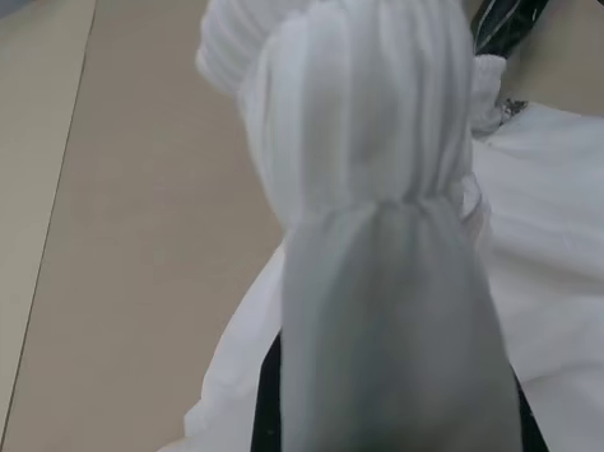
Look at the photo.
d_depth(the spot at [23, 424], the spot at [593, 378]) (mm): 84
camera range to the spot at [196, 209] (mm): 303
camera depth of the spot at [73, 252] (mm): 328
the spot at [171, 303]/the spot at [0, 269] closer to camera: spot at [171, 303]
